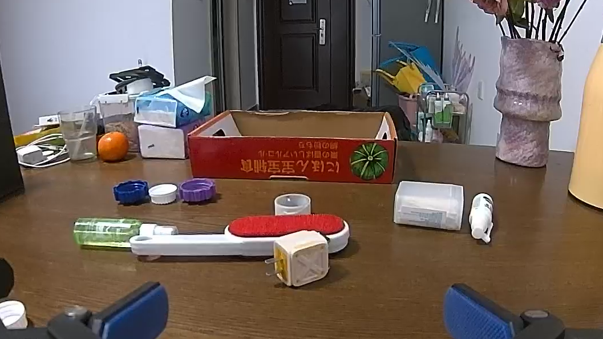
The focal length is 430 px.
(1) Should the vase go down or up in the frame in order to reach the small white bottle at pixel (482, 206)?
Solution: down
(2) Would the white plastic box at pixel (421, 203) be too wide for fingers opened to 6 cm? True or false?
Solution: true
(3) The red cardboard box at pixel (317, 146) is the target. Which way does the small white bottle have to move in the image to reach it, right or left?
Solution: left
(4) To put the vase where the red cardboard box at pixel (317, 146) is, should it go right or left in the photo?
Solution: left
